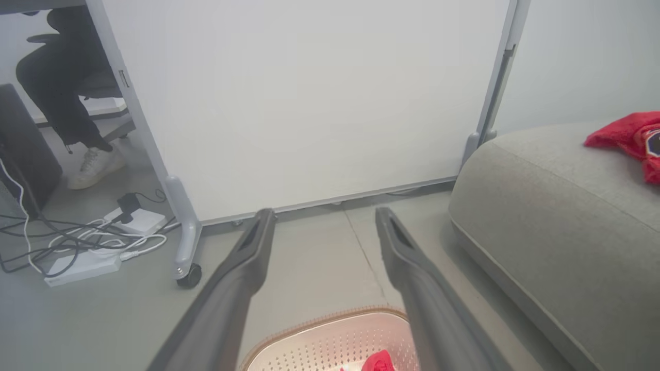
<question>Can you tell how far the seat at (541, 196) is from the camera?</question>
<answer>roughly 16.6 inches</answer>
<question>Can you tell how far pixel (509, 113) is from the camera?</question>
<answer>roughly 33.4 inches</answer>
<question>Can you tell how far pixel (144, 225) is from the camera?</question>
<answer>roughly 32.8 inches</answer>
<question>Can you tell how far pixel (117, 153) is from the camera?</question>
<answer>roughly 50.1 inches</answer>
